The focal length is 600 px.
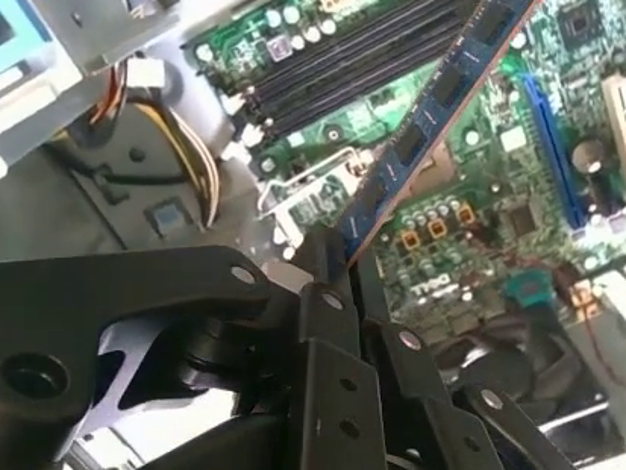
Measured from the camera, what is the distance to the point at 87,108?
29.7cm

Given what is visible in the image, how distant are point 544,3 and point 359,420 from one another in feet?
1.03

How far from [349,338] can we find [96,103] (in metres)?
0.25

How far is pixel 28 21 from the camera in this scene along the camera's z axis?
7.33 inches

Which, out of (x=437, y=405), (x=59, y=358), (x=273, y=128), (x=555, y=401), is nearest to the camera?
(x=59, y=358)

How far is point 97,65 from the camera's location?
0.21 m

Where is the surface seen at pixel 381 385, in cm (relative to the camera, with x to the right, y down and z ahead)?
(1.2, 2.7, 10.6)

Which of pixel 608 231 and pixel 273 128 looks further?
pixel 608 231

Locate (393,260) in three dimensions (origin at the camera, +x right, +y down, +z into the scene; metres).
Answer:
(0.053, 0.017, 0.394)

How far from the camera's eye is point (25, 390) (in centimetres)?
6.7

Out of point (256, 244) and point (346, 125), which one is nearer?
point (256, 244)

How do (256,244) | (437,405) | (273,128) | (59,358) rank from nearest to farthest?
(59,358), (437,405), (256,244), (273,128)

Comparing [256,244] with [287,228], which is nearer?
[256,244]

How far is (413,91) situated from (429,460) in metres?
0.29

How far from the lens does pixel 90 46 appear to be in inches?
8.56

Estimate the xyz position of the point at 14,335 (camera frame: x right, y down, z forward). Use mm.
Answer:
(-37, 12, 72)

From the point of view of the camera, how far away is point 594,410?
0.885 feet

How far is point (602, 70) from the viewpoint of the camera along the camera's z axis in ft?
1.13

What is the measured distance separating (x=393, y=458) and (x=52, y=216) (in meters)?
0.30

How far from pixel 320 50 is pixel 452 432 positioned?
27.8cm

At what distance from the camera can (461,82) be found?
0.14 m

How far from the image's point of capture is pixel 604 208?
376 millimetres

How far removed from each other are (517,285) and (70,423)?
0.37 metres
